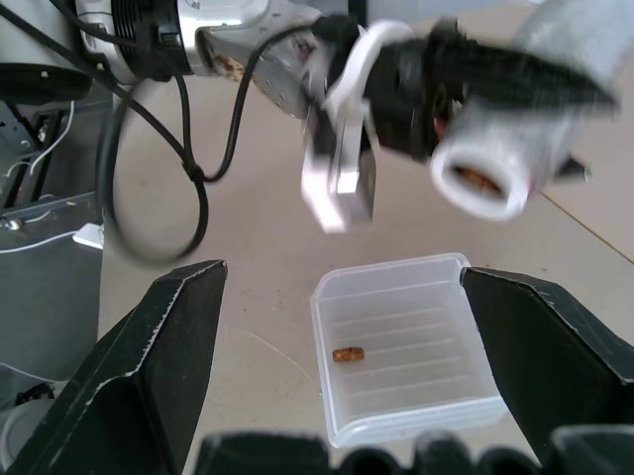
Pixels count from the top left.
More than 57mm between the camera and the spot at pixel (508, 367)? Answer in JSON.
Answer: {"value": true}
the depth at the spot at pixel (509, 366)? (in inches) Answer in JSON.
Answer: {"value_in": 3.2}
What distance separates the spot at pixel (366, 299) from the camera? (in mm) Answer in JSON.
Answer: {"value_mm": 296}
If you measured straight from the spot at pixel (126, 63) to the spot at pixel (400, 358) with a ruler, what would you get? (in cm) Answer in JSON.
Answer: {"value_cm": 25.7}
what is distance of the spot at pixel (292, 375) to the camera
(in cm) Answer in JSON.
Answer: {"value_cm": 26.0}
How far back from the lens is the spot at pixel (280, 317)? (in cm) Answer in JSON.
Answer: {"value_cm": 29.2}
